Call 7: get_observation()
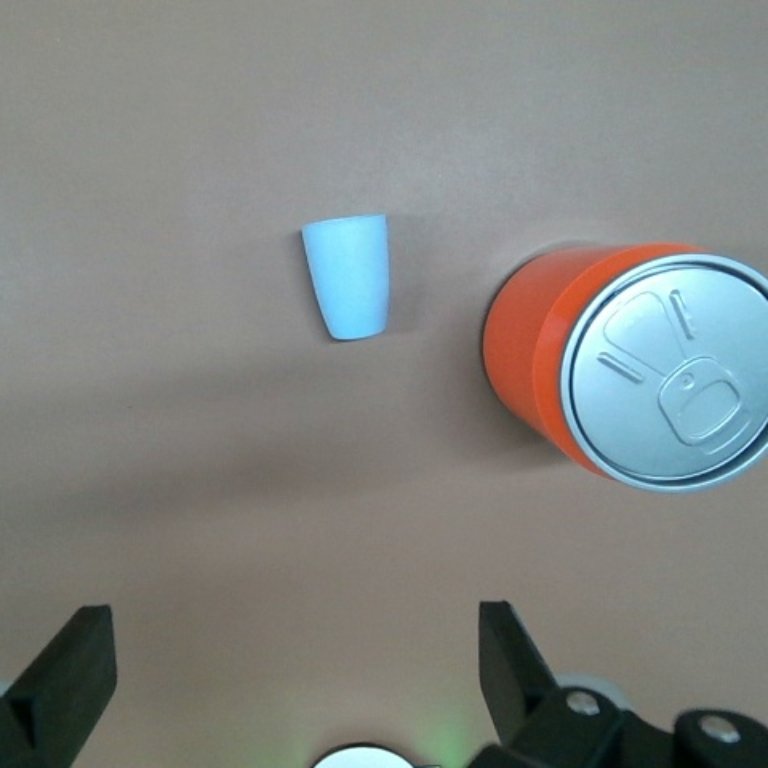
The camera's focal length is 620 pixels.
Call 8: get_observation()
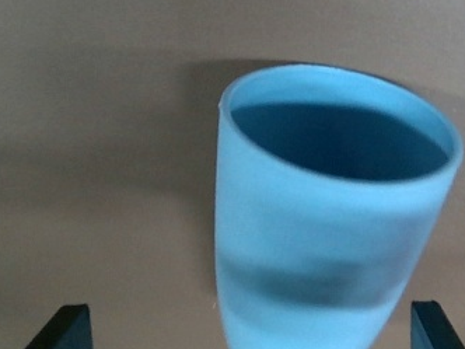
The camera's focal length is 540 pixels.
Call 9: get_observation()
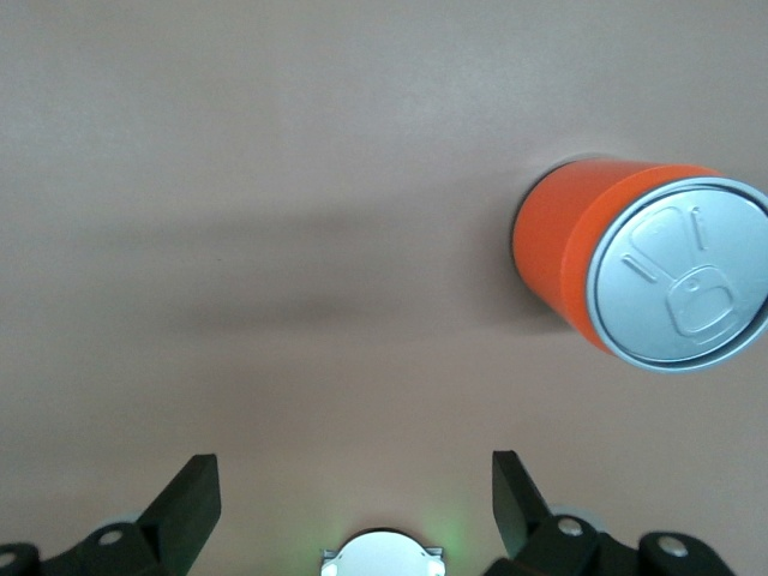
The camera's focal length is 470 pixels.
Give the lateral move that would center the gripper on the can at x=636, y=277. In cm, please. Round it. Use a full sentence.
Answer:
The horizontal offset in the image from the tool tip to the can at x=636, y=277 is 21 centimetres to the right.
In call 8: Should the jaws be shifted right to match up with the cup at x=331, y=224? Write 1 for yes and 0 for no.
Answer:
1
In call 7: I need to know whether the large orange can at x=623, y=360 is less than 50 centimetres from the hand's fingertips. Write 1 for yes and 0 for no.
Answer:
1
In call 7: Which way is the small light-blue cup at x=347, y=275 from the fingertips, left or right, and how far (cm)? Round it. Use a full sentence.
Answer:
Measured sideways from the fingers, the position of the small light-blue cup at x=347, y=275 is 2 centimetres to the right.
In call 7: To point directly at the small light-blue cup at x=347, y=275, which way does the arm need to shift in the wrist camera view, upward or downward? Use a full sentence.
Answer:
Seen from the hand camera, aiming at the small light-blue cup at x=347, y=275 calls for a shift up.
